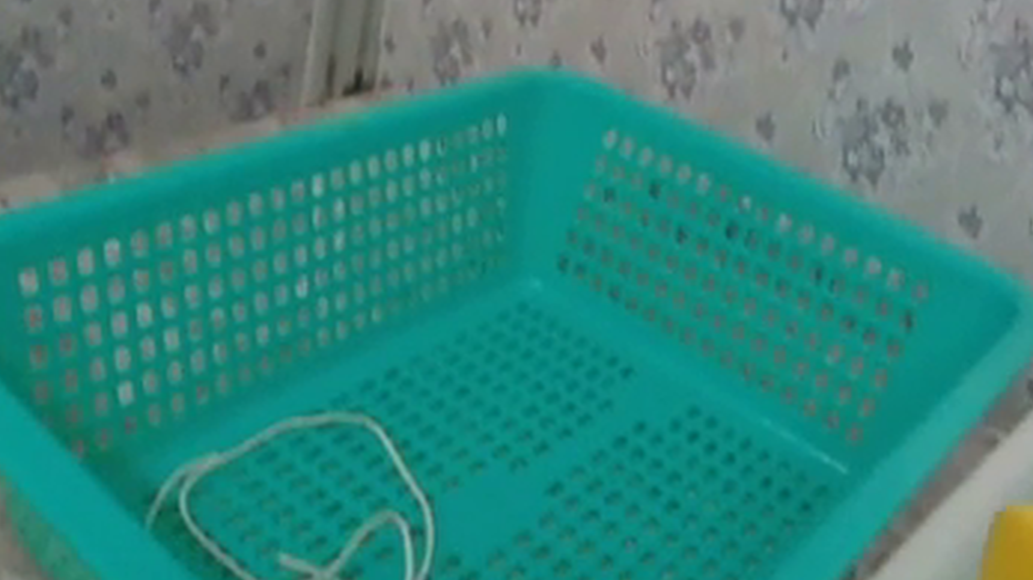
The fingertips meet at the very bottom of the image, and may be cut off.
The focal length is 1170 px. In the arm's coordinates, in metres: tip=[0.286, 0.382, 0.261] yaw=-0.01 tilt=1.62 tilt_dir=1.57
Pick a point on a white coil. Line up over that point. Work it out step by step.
White coil: at (305, 524)
Where the gripper would land: below the image
Gap right in the image ≈ -0.025 m
Gap up in the image ≈ 0.259 m
Image right, in the arm's axes = (cos(yaw), sin(yaw)) = (cos(-0.01), sin(-0.01)) = (1.000, -0.010)
Image up, in the arm's axes = (-sin(yaw), cos(yaw)) = (0.010, 1.000)
Move = gap right * image right + gap up * image up = -0.025 * (1.000, -0.010) + 0.259 * (0.010, 1.000) = (-0.022, 0.259) m
Target = tip + move = (0.286, 0.382) + (-0.022, 0.259) = (0.264, 0.641) m
Length of the move = sqrt((-0.022)^2 + 0.259^2) = 0.260 m
Lined up already (within 0.02 m)? 0.260 >= 0.02, so no
